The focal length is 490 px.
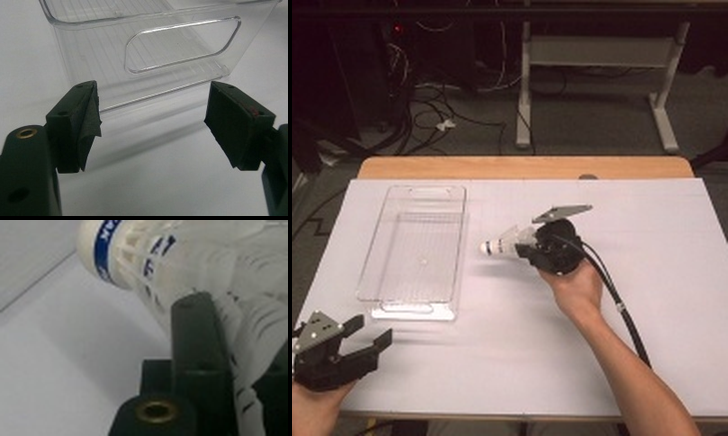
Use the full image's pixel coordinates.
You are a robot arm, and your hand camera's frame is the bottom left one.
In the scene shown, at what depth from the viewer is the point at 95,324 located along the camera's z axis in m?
0.200

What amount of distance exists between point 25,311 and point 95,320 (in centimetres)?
3.2

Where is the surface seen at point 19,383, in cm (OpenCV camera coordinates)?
(-4.8, 2.1, 19.3)

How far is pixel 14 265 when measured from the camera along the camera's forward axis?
0.737 feet

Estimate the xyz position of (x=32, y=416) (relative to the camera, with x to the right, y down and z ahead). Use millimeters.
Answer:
(-41, 33, 184)

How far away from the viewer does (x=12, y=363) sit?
0.198 metres

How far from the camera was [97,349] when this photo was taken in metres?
0.193

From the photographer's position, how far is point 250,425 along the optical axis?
0.081m

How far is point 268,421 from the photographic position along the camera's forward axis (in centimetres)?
7.9

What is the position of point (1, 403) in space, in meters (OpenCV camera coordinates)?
(-0.054, 0.029, 0.190)

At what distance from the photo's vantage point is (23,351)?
0.200 m

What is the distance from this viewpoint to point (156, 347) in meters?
0.188

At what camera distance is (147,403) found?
7.7cm
